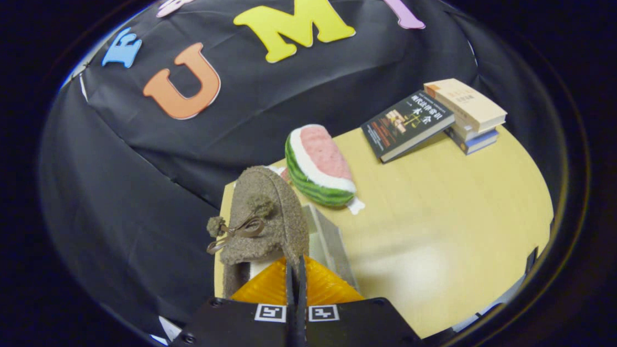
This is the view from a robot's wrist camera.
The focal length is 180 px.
The light wooden table at <442, 231>: more than 20in from the lens or not? Return a boolean. False
Looking at this photo, would you say the point at <329, 242> is nearer to the camera than the plush watermelon slice at <318, 166>? Return a boolean. True
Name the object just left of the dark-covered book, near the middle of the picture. A plush watermelon slice
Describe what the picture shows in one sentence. A gripper with orange fingers is at a light wooden table holding a brown fabric item, a plush watermelon slice and some books, with colourful letters on a black cloth behind.
Estimate the distance between the camera and the spot at pixel <239, 111>. 24.3in.
Tell me how far into the scene the spot at pixel <308, 292> sits, measured from the camera. 3.2in.
